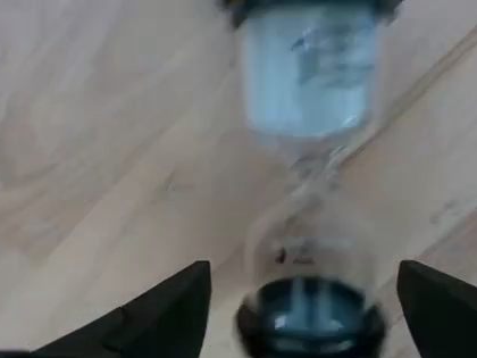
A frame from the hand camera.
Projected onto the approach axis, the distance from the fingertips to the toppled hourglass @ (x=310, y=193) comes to 1.8cm.
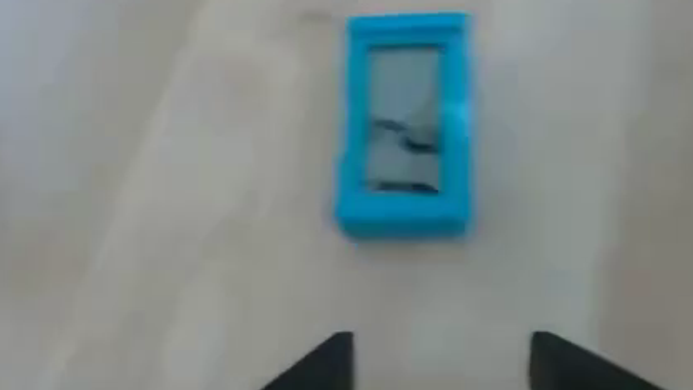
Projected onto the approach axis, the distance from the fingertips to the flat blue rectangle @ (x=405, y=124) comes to 4.2cm.
